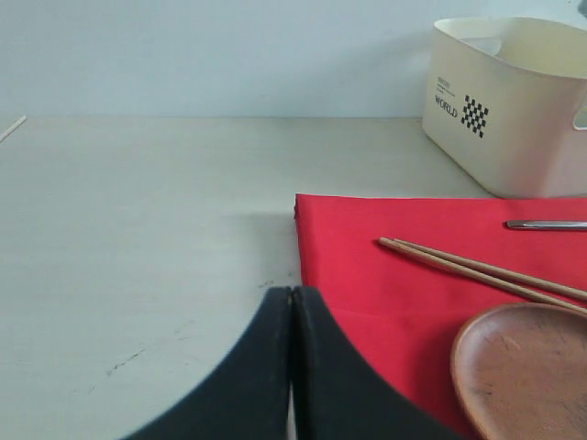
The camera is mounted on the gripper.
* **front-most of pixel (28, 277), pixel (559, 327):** pixel (559, 327)
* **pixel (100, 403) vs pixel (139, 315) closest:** pixel (100, 403)
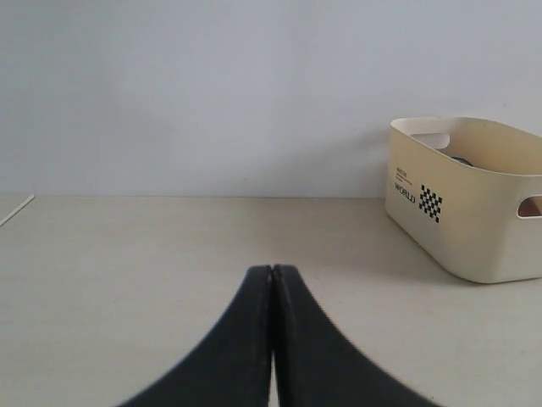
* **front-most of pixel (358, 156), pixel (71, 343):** pixel (71, 343)
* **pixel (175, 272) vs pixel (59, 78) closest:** pixel (175, 272)
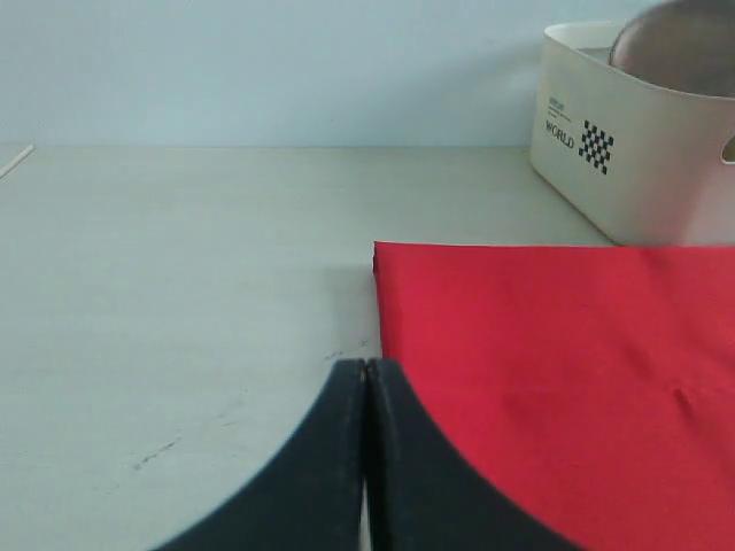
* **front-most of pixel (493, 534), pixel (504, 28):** pixel (493, 534)
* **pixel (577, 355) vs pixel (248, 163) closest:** pixel (577, 355)
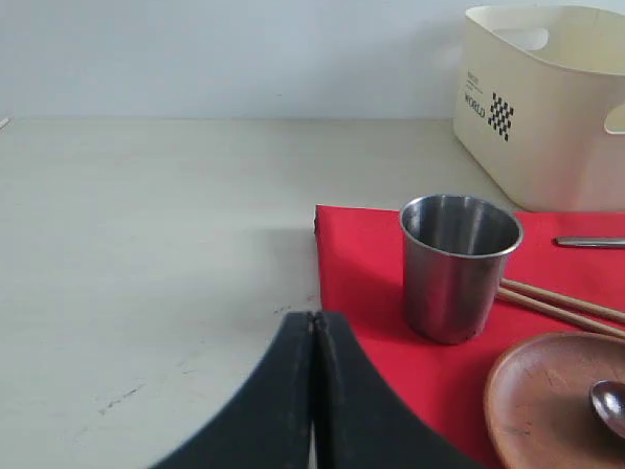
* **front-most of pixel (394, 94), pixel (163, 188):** pixel (163, 188)
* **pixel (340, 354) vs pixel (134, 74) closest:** pixel (340, 354)
